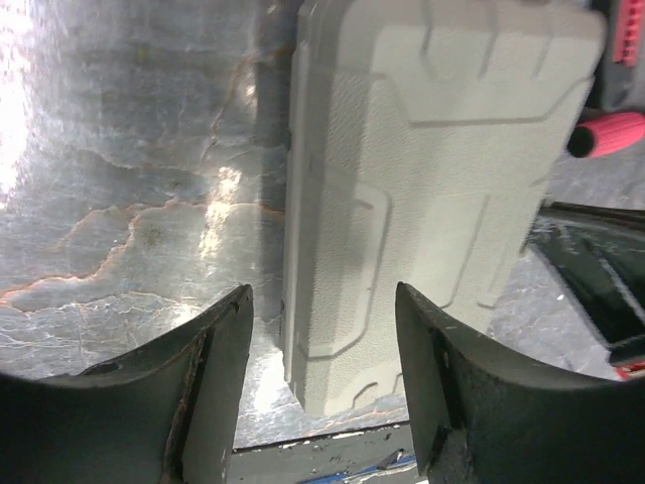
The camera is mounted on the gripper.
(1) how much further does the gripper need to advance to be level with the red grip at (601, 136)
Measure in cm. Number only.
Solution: 10.9
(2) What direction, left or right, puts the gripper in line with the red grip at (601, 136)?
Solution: right
